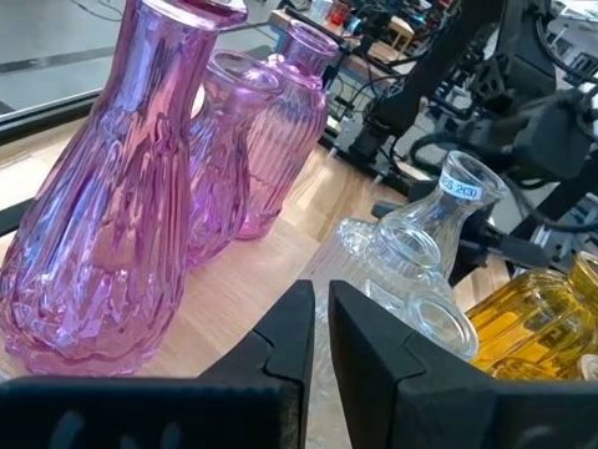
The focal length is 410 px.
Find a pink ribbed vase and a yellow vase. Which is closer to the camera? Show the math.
Pink ribbed vase: pixel (239, 82), depth ≈ 17.4 cm
Yellow vase: pixel (543, 323), depth ≈ 19.4 cm
Comparison: 17.4 < 19.4
Closer: pink ribbed vase
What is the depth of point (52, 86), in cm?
209.8
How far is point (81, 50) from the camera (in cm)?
253.9
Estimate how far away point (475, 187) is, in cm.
20.4
